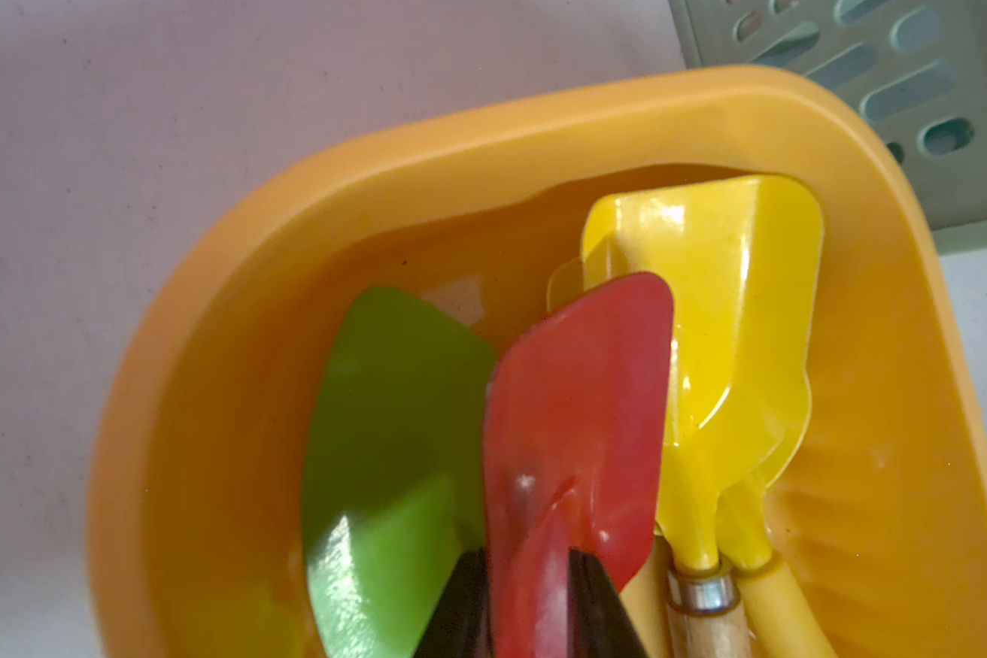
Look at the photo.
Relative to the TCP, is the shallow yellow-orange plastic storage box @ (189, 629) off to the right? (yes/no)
No
